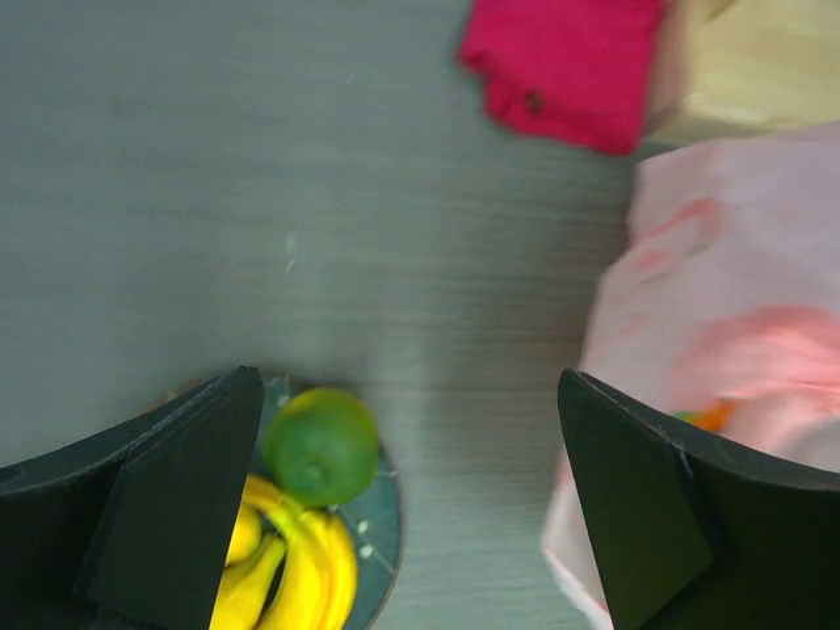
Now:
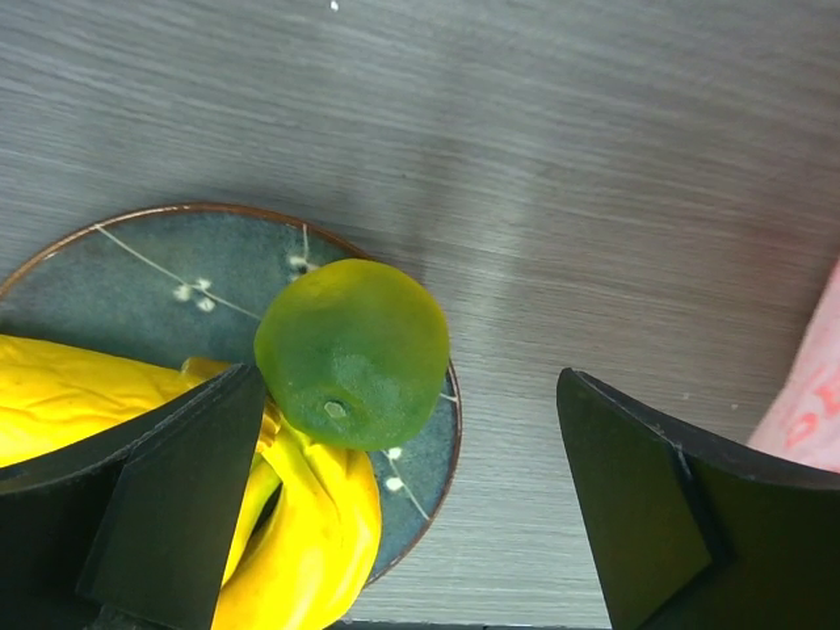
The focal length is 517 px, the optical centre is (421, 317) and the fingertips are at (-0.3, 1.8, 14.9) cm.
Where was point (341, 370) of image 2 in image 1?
[312, 442]
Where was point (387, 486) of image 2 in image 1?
[362, 554]
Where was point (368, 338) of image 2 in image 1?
[325, 422]
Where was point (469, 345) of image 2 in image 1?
[403, 444]
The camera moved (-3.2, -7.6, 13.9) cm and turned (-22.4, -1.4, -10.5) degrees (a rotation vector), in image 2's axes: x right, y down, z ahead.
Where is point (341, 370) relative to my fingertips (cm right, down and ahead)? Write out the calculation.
In image 1: (312, 442)
Lens distortion: small
Corrected for the turn = (312, 442) rotated by (22.4, 1.4, 10.5) degrees = (324, 217)
Shift in y = 217 - 370 = -153 px
Pixels from centre = 217 - 317 = -100 px
Depth = (focal length * move down - pixels from centre * move ahead) / shift = (517 * (-7.6) - (-100) * 13.9) / (-153) = (-3929.2 - (-1390)) / (-153) = -2539.2 / (-153) = 16.6 cm
Right of the camera = (x - centre x) * depth / focal length = (341 - 421) * 16.6 / 517 = -2.6 cm
Down from the camera = (y - centre y) * depth / focal length = (370 - 317) * 16.6 / 517 = 1.7 cm
From the fingertips = (right, down, depth) - fingertips = (-2.6, 1.7, 16.6) - (-0.3, 1.8, 14.9) = (-2.3, -0.1, 1.7) cm
Between the fingers? maybe
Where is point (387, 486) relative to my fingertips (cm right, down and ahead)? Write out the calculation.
In image 1: (362, 554)
Lens distortion: small
Corrected for the turn = (362, 554) rotated by (22.4, 1.4, 10.5) degrees = (359, 326)
Shift in y = 326 - 486 = -160 px
Pixels from centre = 326 - 317 = 9 px
Depth = (focal length * move down - pixels from centre * move ahead) / shift = (517 * (-7.6) - 9 * 13.9) / (-160) = (-3929.2 - 125.1) / (-160) = -4054.3 / (-160) = 25.3 cm
Right of the camera = (x - centre x) * depth / focal length = (387 - 421) * 25.3 / 517 = -1.7 cm
Down from the camera = (y - centre y) * depth / focal length = (486 - 317) * 25.3 / 517 = 8.3 cm
From the fingertips = (right, down, depth) - fingertips = (-1.7, 8.3, 25.3) - (-0.3, 1.8, 14.9) = (-1.4, 6.5, 10.4) cm
Between the fingers? no
